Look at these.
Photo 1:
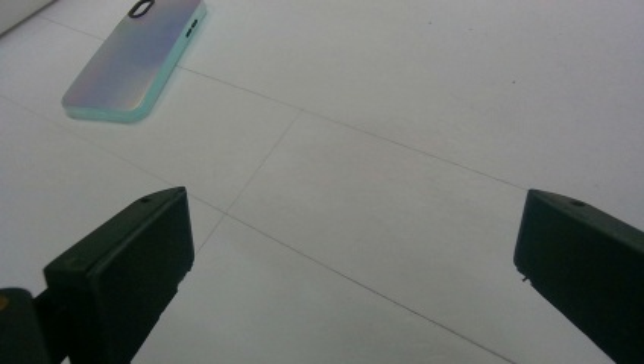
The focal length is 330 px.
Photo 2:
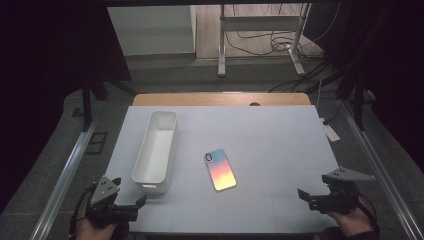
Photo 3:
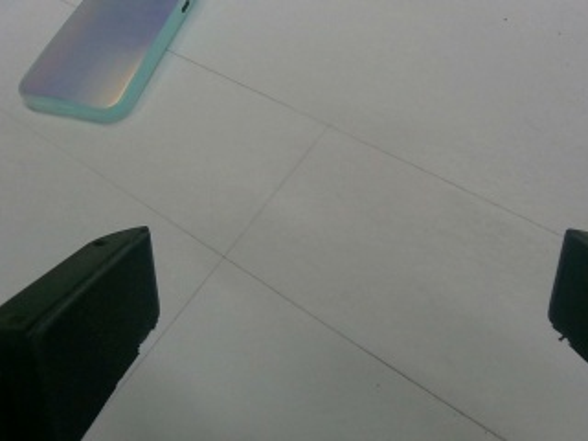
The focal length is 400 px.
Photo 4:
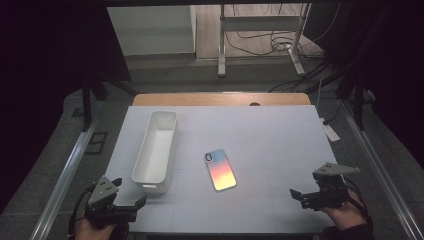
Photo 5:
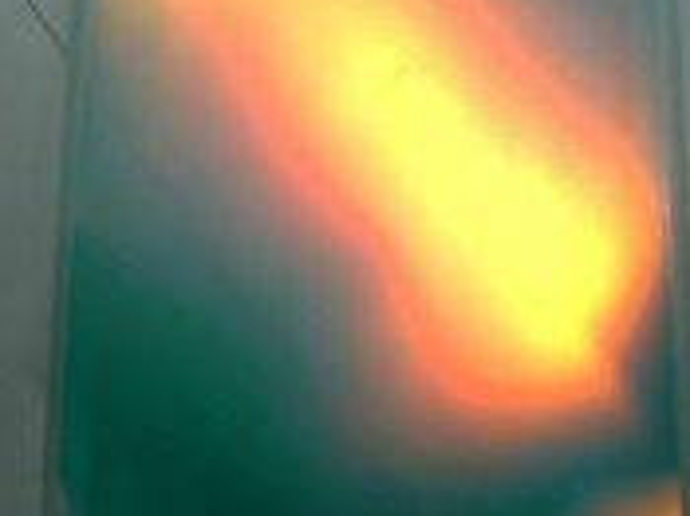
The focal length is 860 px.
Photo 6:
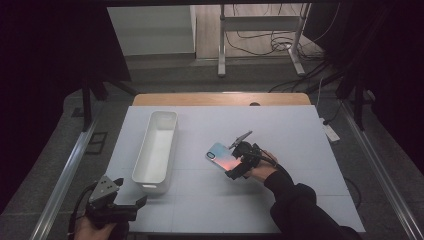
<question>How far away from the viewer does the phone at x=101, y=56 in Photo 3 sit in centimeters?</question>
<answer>25.8 cm</answer>
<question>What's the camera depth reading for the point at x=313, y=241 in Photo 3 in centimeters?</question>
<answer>19.3 cm</answer>
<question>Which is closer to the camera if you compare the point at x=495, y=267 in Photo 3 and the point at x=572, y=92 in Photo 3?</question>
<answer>The point at x=495, y=267 in Photo 3</answer>
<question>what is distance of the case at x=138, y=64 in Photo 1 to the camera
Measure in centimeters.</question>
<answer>27.2 cm</answer>
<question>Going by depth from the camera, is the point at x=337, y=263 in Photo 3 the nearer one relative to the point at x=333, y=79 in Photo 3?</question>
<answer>Yep</answer>
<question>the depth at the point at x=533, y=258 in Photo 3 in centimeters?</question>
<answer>17.5 cm</answer>
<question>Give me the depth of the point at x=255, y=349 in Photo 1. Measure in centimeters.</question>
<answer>16.5 cm</answer>
